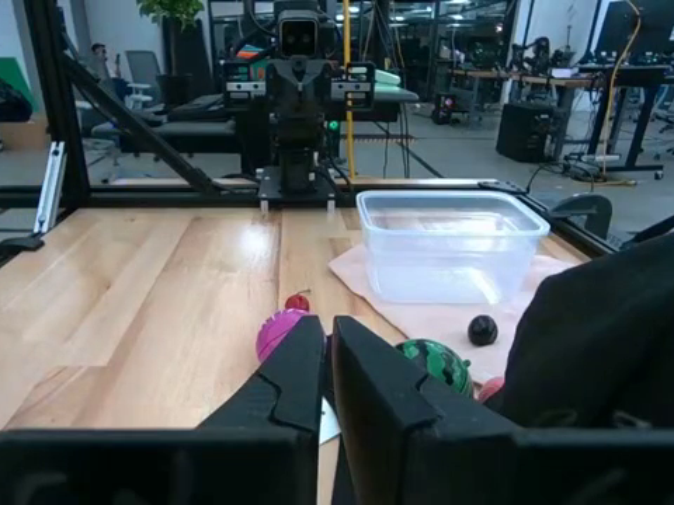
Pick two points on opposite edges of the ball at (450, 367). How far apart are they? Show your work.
True size ≈ 4.8 cm
Edges: (409, 341), (473, 382)
Size in the image = √((473 - 409)² + (382 - 341)²) = 76 px
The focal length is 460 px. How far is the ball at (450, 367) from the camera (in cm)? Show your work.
Distance = focal length · true size / size in the image = 460 · 4.8 / 76 = 29.1 cm
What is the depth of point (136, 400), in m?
0.341
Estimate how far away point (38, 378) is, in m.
0.366
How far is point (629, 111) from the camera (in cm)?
422.9
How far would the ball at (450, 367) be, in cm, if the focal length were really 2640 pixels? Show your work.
Distance = focal length · true size / size in the image = 2640 · 4.8 / 76 = 166.7 cm
